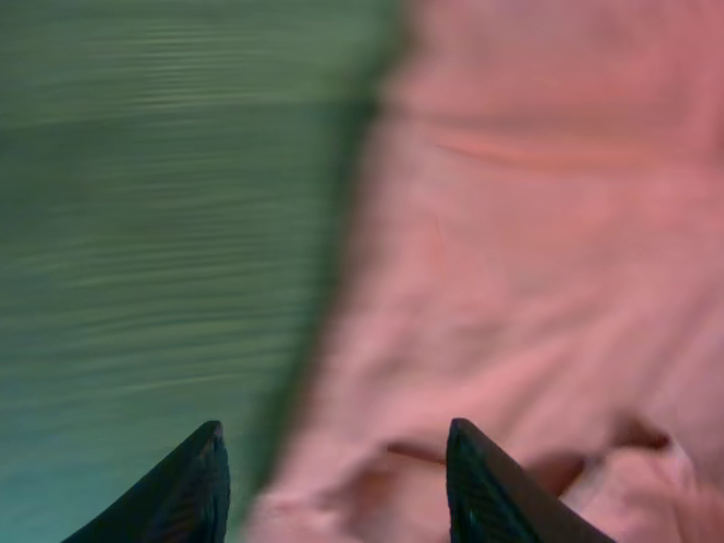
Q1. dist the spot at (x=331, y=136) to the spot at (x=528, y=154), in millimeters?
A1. They're about 85 mm apart.

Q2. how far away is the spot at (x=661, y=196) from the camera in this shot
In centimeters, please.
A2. Roughly 22.9 cm.

